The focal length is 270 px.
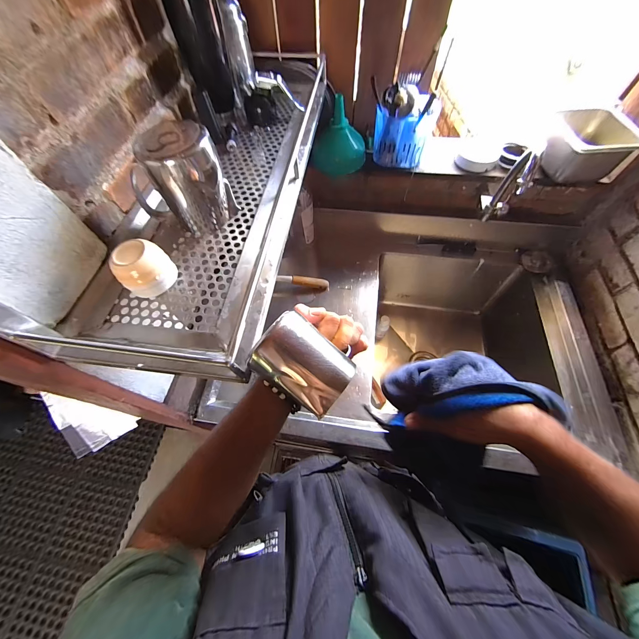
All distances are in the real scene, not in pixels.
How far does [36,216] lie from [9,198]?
0.024m

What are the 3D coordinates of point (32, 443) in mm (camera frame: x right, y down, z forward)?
(-1374, 595, 1308)

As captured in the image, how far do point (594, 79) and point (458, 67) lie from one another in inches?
27.67

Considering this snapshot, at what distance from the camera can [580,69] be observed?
1.017 metres

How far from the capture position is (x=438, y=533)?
0.273 m

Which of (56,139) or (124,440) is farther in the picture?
(124,440)

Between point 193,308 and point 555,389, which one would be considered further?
point 555,389

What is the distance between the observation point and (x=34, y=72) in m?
0.281

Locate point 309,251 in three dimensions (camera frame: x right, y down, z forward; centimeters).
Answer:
(-3.3, -22.8, 92.0)

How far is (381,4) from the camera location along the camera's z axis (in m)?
0.528

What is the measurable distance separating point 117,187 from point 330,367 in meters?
0.403

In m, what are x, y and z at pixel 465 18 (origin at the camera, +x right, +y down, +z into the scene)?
(0.715, -1.475, 1.338)

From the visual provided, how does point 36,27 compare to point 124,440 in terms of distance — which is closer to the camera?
point 36,27

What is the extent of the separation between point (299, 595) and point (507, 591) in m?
0.166

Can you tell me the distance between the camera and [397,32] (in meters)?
0.564

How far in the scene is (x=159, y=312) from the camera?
0.340 metres

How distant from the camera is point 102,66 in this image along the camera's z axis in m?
0.351

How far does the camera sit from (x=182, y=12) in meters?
0.397

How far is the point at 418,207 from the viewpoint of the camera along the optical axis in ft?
2.677

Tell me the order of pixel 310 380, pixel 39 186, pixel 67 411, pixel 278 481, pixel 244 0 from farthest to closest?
pixel 67 411 > pixel 244 0 > pixel 278 481 > pixel 39 186 > pixel 310 380

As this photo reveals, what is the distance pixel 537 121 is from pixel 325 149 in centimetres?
114.1

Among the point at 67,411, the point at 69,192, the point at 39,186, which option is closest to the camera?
the point at 39,186

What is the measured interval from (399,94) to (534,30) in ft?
4.026
